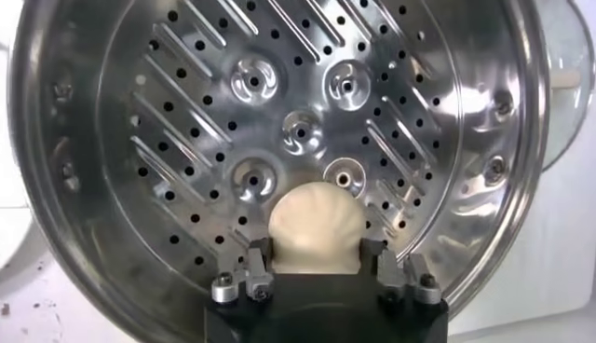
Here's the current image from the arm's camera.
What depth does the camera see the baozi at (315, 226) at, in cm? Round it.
23cm
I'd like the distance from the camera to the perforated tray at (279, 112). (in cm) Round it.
23cm
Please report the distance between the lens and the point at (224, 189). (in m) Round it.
0.23m
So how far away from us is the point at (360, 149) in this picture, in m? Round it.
0.25m
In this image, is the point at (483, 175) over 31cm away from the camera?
no
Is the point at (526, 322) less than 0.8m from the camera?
yes
